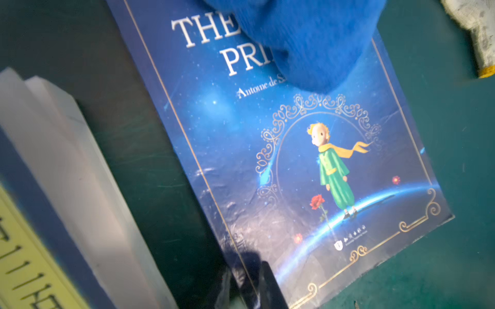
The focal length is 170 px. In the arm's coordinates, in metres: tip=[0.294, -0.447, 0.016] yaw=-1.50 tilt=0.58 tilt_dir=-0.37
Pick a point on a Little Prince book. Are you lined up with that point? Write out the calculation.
Little Prince book: at (267, 165)
Going straight down, the gripper lands at: (246, 257)
Error right in the image: about 0.013 m
Error up in the image: about 0.047 m
Image right, in the arm's axes = (cos(yaw), sin(yaw)) = (cos(-1.50), sin(-1.50)) = (0.071, -0.997)
Image up, in the arm's axes = (-sin(yaw), cos(yaw)) = (0.997, 0.071)
Move = error right * image right + error up * image up = 0.013 * (0.071, -0.997) + 0.047 * (0.997, 0.071) = (0.048, -0.010) m
New position = tip + move = (0.294, -0.447) + (0.048, -0.010) = (0.342, -0.457) m
Distance to move = sqrt(0.048^2 + (-0.010)^2) = 0.049 m
Lined up (within 0.02 m)? 0.049 >= 0.02, so no
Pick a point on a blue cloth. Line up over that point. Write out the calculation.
Blue cloth: at (308, 40)
Going straight down, the gripper lands at: (246, 257)
Error right in the image: about 0.028 m
Error up in the image: about 0.107 m
Image right, in the arm's axes = (cos(yaw), sin(yaw)) = (cos(-1.50), sin(-1.50)) = (0.071, -0.997)
Image up, in the arm's axes = (-sin(yaw), cos(yaw)) = (0.997, 0.071)
Move = error right * image right + error up * image up = 0.028 * (0.071, -0.997) + 0.107 * (0.997, 0.071) = (0.109, -0.020) m
New position = tip + move = (0.294, -0.447) + (0.109, -0.020) = (0.403, -0.467) m
Distance to move = sqrt(0.109^2 + (-0.020)^2) = 0.111 m
Lined up to begin with (within 0.02 m)? 0.111 >= 0.02, so no
